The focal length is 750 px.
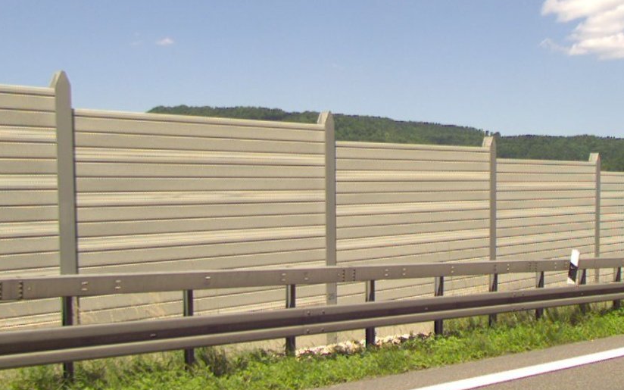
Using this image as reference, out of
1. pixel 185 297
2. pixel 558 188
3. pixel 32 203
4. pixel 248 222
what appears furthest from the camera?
pixel 558 188

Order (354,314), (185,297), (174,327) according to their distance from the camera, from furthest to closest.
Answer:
1. (185,297)
2. (354,314)
3. (174,327)

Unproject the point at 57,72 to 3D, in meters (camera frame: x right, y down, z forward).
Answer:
(-2.84, -1.31, 8.55)

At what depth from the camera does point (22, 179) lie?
8.28 meters

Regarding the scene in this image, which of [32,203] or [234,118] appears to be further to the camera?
[234,118]

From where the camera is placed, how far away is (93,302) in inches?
343

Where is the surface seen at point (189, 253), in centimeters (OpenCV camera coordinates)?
(-156, 72, 961)

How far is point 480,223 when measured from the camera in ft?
44.2

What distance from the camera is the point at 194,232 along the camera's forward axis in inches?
379

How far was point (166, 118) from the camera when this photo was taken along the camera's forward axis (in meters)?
9.37

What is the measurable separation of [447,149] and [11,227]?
7.39 meters

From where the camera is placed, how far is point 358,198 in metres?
11.5

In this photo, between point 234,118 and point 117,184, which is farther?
point 234,118

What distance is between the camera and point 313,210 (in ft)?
35.9

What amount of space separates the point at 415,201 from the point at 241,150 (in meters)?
3.52

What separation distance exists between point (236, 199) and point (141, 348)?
10.9ft

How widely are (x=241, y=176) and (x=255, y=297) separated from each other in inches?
63.6

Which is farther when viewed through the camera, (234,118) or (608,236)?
(608,236)

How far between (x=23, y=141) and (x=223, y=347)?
308 centimetres

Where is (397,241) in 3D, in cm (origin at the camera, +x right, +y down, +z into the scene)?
(139, 72, 1205)

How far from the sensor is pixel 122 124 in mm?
8998

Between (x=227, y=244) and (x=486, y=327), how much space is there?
3.88 m

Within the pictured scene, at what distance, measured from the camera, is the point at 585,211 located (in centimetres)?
1597
